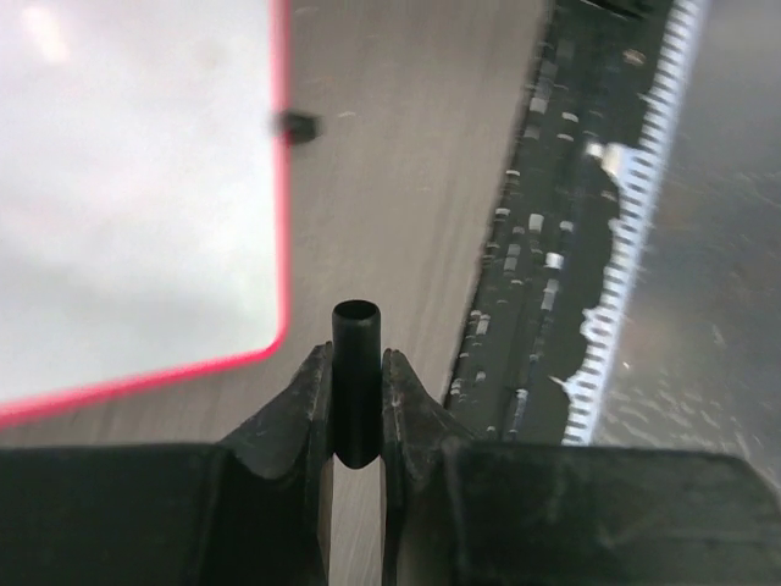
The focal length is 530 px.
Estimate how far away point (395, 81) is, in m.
0.387
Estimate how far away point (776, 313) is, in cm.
46.1
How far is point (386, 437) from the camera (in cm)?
8.5
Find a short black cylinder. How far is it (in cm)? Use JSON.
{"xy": [356, 355], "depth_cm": 11.7}
